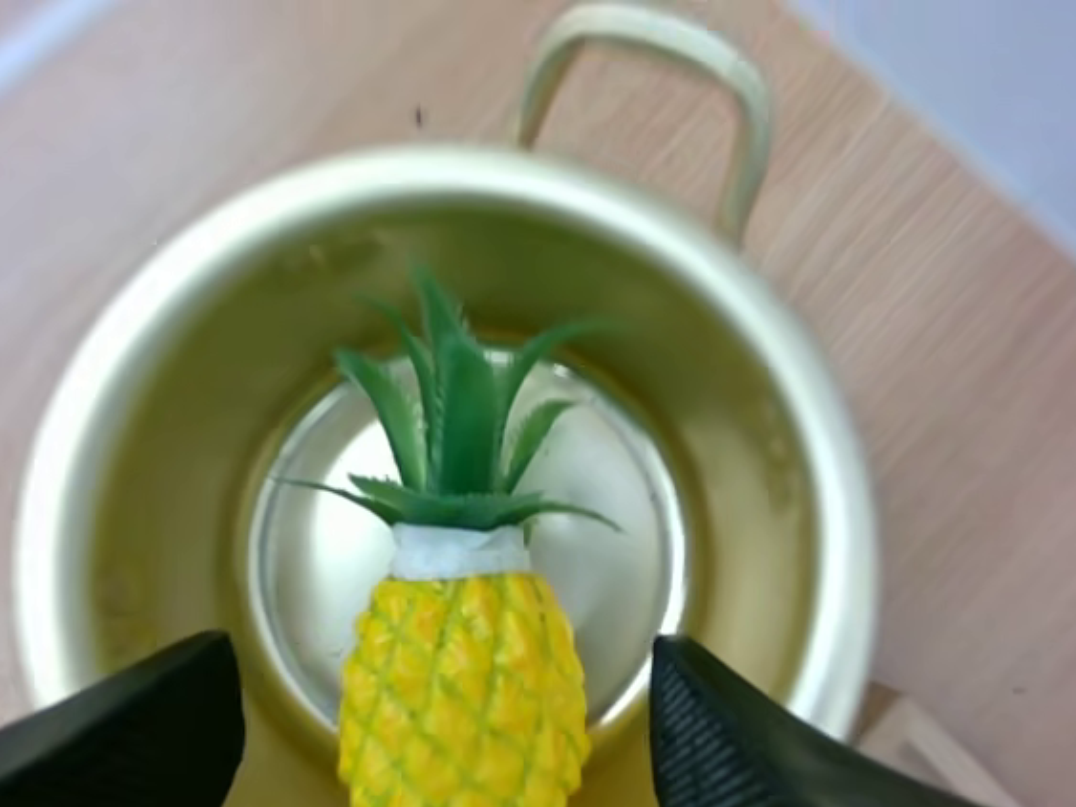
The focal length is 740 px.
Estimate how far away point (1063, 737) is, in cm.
20.9
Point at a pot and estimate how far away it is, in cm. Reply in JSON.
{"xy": [711, 440], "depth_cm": 18.2}
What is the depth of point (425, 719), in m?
0.153
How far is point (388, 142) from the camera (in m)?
0.232
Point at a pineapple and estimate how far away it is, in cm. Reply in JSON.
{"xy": [461, 731], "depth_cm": 15.2}
